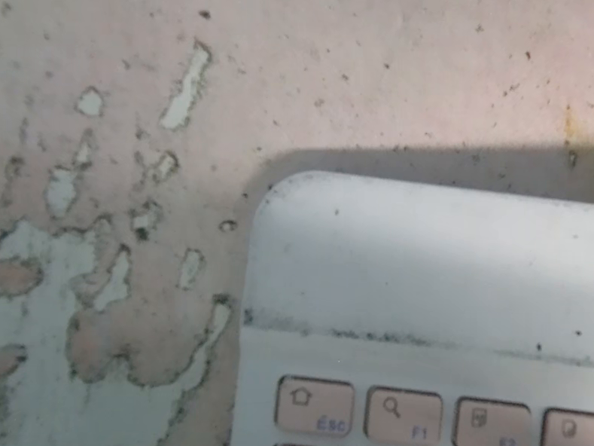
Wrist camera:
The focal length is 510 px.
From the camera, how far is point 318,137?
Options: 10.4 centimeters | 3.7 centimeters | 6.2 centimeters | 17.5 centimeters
10.4 centimeters
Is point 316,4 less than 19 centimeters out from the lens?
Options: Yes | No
Yes
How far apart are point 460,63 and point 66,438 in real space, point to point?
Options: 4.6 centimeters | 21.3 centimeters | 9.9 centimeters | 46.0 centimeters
9.9 centimeters
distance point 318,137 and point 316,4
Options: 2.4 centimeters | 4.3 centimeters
2.4 centimeters
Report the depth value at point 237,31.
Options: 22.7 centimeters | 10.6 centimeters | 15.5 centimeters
10.6 centimeters
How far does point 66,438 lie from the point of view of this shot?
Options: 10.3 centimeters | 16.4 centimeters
10.3 centimeters
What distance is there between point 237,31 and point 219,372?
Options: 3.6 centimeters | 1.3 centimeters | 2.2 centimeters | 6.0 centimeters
6.0 centimeters
